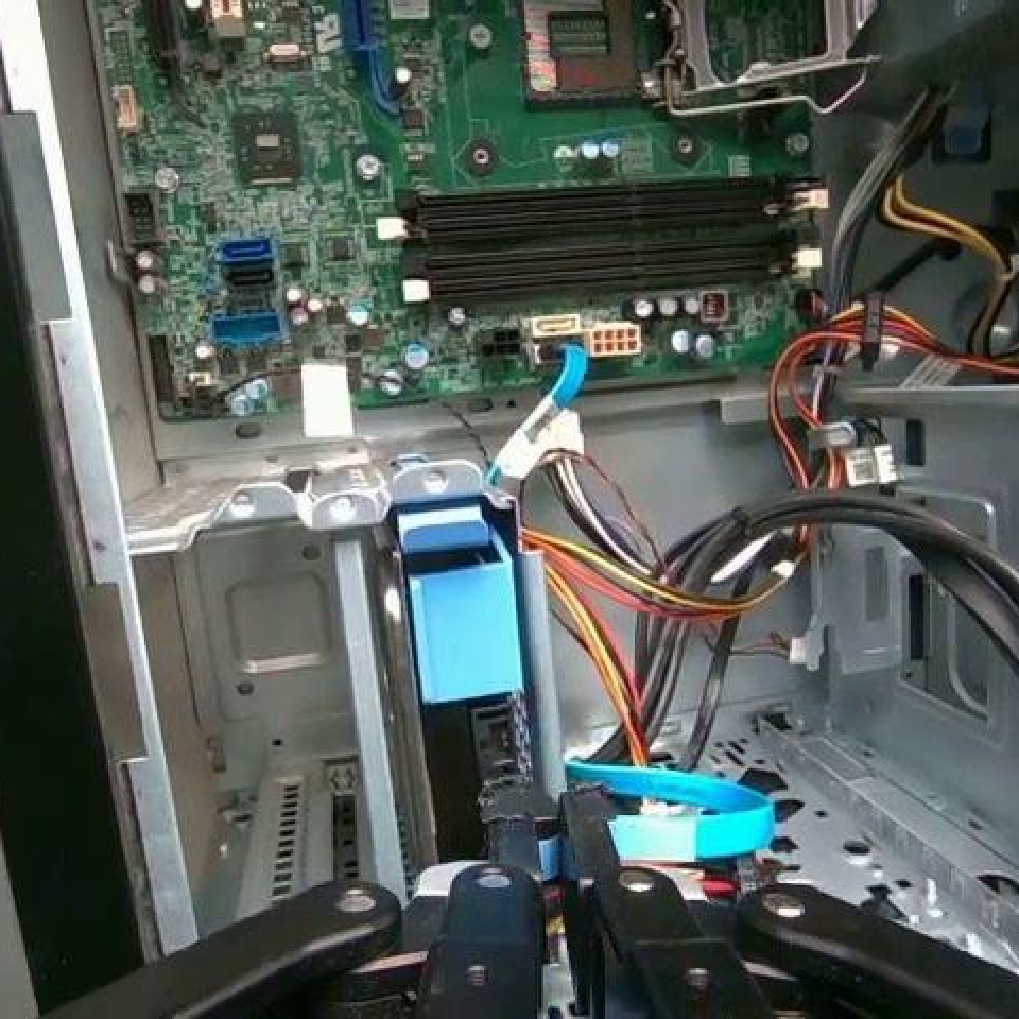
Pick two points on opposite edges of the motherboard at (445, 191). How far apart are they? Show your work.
Real size ≈ 24.4 cm
Opposite edges: (122, 211), (809, 169)
Apparent size = √((809 − 122)² + (211 − 169)²) = 688 px
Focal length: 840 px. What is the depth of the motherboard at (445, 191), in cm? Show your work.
Depth = focal length × real size ÷ apparent size = 840 × 24.4 ÷ 688 = 29.8 cm
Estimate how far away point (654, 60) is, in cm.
29.7
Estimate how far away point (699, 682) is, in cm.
34.3
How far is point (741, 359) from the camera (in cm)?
31.9
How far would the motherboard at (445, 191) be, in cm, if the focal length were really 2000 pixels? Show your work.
Depth = focal length × real size ÷ apparent size = 2000 × 24.4 ÷ 688 = 70.9 cm
